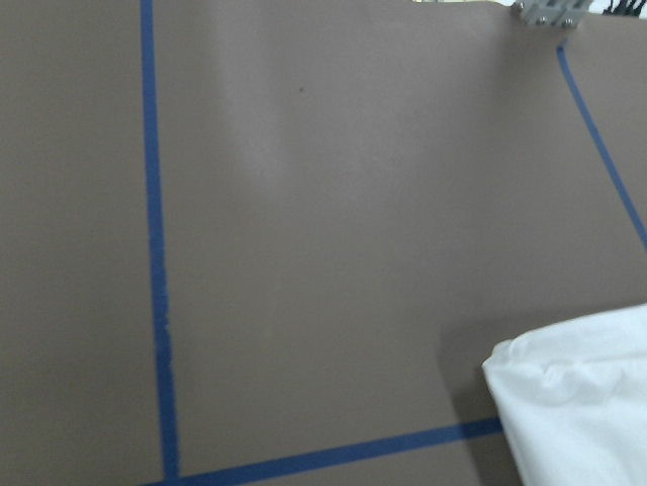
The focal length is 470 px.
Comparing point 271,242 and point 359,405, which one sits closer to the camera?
point 359,405

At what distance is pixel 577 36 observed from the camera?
0.509 meters

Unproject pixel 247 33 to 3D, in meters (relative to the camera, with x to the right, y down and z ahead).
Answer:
(-0.064, -0.178, 0.395)

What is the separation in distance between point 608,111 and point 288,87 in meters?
0.327

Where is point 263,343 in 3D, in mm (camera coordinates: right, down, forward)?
(-38, 61, 294)

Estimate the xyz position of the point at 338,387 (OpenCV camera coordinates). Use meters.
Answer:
(0.009, 0.088, 0.294)

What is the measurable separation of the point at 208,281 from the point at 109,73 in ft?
0.582

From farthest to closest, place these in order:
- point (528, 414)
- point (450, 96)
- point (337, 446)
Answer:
point (450, 96)
point (528, 414)
point (337, 446)

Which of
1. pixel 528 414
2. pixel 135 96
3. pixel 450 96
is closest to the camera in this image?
pixel 528 414

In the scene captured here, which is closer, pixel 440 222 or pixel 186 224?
pixel 186 224

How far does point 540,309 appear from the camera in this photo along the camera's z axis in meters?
0.355

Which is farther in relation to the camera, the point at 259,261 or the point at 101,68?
the point at 101,68

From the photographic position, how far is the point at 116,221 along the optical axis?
302 mm

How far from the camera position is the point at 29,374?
255mm

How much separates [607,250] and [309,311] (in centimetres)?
26.5

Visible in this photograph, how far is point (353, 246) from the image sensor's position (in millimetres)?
338

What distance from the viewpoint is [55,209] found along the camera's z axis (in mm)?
295

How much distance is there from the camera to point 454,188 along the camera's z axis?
1.255 feet

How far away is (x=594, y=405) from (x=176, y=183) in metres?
0.326

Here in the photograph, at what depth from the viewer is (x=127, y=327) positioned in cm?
27.7

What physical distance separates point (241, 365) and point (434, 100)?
282 millimetres

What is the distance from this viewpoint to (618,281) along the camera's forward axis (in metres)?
0.385

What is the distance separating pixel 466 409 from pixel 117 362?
0.218m
